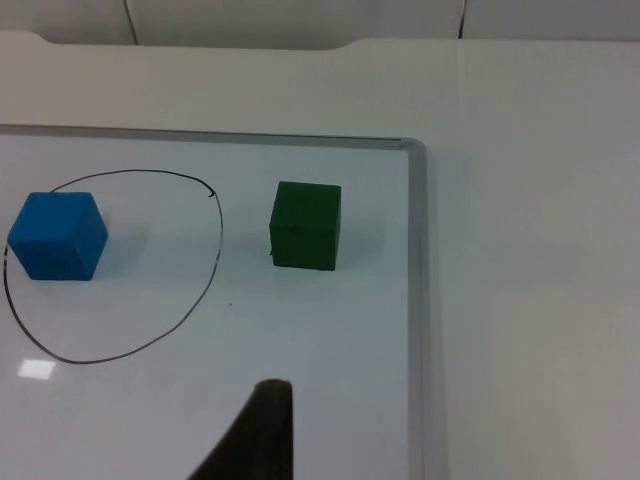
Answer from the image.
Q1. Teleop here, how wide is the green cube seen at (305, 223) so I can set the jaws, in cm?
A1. 5.2 centimeters

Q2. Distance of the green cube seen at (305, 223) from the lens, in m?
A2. 0.449 meters

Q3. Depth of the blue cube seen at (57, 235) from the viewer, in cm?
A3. 45.0 centimeters

